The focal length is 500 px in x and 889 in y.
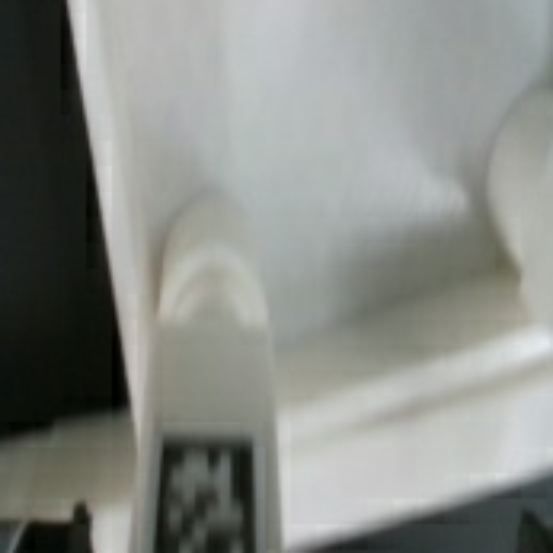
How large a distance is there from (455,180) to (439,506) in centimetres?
8.4

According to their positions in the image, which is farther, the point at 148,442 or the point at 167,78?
the point at 167,78

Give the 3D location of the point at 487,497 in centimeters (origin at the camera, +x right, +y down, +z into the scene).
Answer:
(9.2, 5.4, 22.1)

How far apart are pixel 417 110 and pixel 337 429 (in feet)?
0.217

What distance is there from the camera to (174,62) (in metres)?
0.155

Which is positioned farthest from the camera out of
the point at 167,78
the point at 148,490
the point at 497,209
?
the point at 497,209

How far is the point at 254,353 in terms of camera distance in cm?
12.6

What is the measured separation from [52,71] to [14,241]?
3.4 centimetres

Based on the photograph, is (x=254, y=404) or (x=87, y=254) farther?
(x=87, y=254)

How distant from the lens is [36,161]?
0.513 feet

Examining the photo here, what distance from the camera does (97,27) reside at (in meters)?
0.125

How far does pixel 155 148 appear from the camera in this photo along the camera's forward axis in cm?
16.0

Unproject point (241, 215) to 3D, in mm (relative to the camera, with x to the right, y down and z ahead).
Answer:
(-11, -11, 164)

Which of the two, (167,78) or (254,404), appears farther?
(167,78)

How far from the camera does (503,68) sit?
17.2cm

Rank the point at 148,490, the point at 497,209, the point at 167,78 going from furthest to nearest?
the point at 497,209, the point at 167,78, the point at 148,490

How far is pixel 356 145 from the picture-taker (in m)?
0.171

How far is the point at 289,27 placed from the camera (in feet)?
0.518

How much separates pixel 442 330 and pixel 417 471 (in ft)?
0.094

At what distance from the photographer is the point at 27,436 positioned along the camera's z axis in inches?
7.00

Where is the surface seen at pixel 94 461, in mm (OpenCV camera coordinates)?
(-61, 35, 168)

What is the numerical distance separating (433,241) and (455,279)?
1.4cm
